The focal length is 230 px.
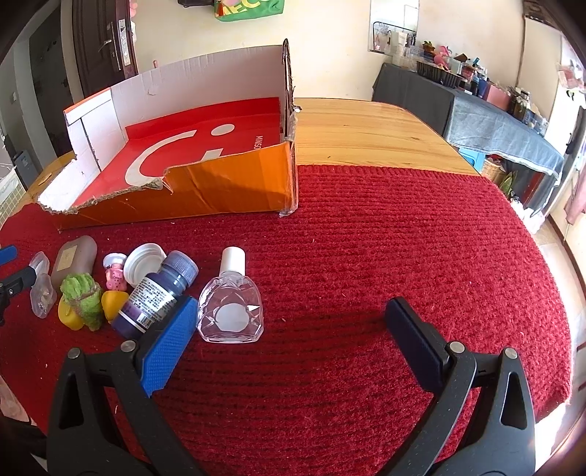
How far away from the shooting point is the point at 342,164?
216 mm

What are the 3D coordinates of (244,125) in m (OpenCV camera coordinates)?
(-0.063, -0.144, 0.271)

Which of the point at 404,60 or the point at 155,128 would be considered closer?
the point at 155,128

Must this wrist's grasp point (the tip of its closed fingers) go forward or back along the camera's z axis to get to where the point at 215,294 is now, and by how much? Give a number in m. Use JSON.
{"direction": "back", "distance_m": 0.020}

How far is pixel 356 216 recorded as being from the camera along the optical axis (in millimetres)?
162

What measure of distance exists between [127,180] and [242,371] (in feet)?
0.764

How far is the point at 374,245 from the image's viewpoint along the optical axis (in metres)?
0.144

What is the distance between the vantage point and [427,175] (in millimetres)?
205

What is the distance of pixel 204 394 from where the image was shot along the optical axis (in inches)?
3.29

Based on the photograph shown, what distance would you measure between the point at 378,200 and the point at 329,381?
13.8cm

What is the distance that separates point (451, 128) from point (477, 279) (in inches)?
30.11

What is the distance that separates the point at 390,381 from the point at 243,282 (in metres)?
0.093

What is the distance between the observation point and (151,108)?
257 millimetres

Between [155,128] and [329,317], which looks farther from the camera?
[155,128]

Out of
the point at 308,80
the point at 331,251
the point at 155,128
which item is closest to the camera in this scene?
the point at 331,251

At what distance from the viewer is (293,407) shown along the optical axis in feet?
0.268

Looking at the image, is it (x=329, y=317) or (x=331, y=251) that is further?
(x=331, y=251)

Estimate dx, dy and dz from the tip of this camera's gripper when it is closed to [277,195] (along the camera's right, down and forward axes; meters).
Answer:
(-0.010, -0.062, 0.018)

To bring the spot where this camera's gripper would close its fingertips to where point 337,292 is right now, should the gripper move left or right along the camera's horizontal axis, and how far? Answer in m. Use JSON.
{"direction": "right", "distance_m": 0.024}

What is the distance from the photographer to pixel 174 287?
0.348ft

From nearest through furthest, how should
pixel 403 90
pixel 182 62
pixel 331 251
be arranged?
pixel 331 251
pixel 182 62
pixel 403 90

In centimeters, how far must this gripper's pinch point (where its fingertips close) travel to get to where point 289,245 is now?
3.3

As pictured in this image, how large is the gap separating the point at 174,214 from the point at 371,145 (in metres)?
0.230

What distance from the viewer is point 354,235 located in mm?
149

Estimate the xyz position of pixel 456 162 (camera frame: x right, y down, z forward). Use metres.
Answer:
(0.229, -0.100, 0.242)

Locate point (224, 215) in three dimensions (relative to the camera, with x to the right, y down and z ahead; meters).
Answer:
(-0.050, -0.014, 0.163)

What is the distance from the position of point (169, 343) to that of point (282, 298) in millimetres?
65
